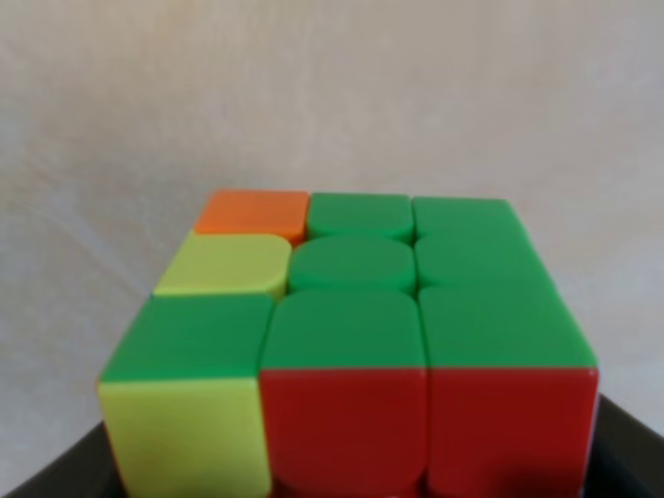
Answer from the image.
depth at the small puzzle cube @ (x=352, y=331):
77 mm
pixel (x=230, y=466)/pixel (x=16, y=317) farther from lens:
pixel (x=16, y=317)
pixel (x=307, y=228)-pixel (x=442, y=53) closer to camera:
pixel (x=307, y=228)
